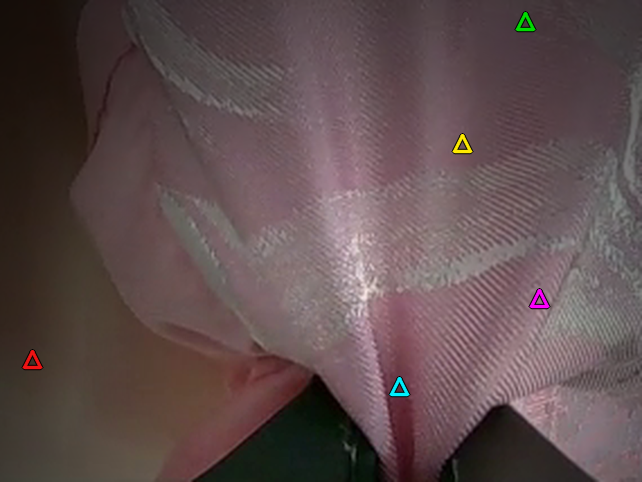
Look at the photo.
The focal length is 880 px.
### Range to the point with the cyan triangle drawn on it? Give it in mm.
~97 mm

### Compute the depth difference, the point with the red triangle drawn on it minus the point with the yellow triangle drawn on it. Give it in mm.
~122 mm

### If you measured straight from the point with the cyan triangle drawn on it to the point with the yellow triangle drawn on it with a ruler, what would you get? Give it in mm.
~33 mm

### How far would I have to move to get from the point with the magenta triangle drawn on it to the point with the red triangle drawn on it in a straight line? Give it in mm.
~165 mm

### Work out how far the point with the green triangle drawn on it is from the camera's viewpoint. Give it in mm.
~126 mm

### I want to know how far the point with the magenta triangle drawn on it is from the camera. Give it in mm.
~104 mm

